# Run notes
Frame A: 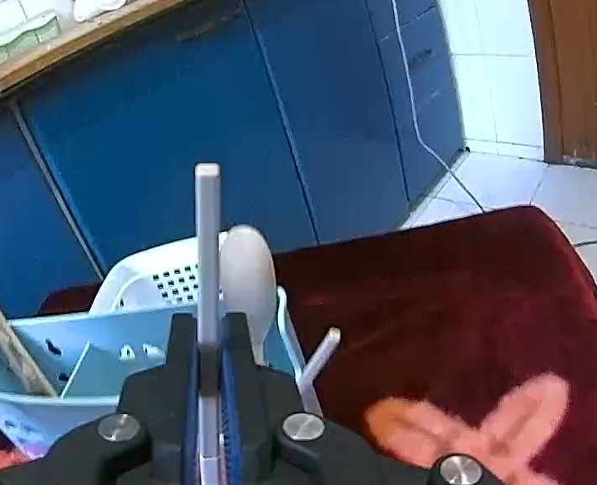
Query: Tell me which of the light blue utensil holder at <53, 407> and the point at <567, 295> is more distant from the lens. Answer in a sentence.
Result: It would be the point at <567, 295>.
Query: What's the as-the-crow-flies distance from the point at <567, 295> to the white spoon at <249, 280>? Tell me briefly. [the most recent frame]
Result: 0.271 m
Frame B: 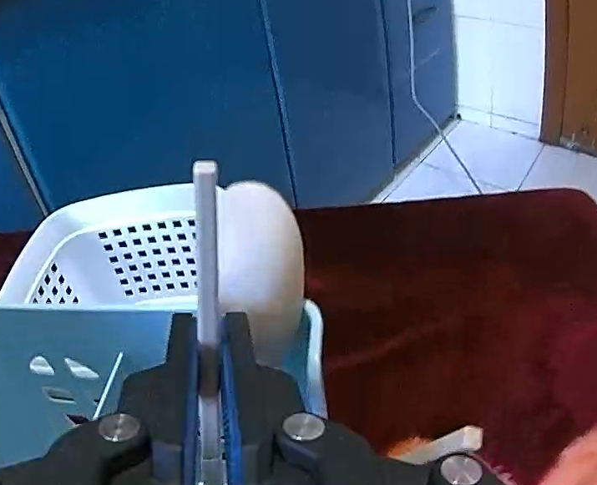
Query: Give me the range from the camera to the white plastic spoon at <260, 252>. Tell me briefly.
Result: Approximately 0.126 m.
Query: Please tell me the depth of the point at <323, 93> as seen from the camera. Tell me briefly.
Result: Somewhere near 1.009 m.
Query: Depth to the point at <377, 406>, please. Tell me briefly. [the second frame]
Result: Maybe 0.262 m.
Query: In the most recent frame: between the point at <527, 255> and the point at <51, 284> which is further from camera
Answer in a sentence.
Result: I think the point at <527, 255>.
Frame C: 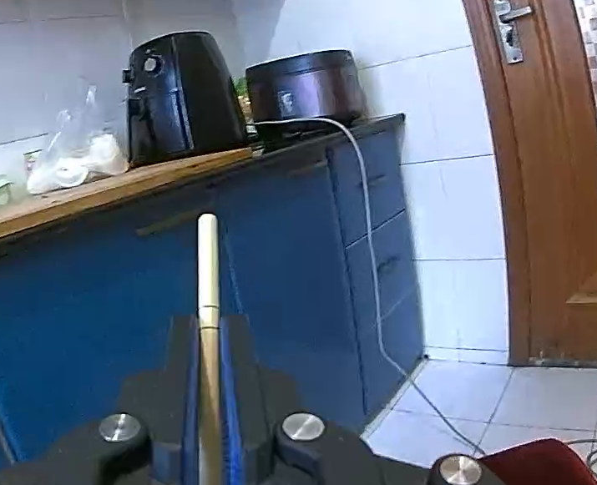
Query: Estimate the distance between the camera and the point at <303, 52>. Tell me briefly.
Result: 1.547 m from the camera.
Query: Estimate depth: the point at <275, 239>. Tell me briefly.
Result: 0.998 m, roughly.
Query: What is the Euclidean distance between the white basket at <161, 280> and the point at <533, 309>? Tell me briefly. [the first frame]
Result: Just about 0.308 m.
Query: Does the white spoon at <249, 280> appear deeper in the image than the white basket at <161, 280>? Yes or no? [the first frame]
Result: no
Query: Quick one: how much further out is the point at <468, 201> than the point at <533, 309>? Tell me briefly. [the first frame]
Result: Roughly 1.096 m.
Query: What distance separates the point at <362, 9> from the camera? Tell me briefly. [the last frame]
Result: Roughly 1.392 m.
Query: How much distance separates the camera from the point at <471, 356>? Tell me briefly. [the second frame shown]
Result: 0.277 m from the camera.
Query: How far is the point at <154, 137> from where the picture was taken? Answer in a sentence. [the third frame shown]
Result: I'd say 1.074 m.
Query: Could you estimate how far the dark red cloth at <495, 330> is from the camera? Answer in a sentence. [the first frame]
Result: The dark red cloth at <495, 330> sits about 0.363 m away.
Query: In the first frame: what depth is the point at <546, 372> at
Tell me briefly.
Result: Approximately 0.317 m.
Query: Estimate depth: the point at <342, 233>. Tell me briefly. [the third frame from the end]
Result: Maybe 1.240 m.
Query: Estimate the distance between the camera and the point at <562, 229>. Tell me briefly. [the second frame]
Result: Maybe 0.342 m.
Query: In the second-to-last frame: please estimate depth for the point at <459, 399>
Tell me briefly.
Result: Around 0.256 m.
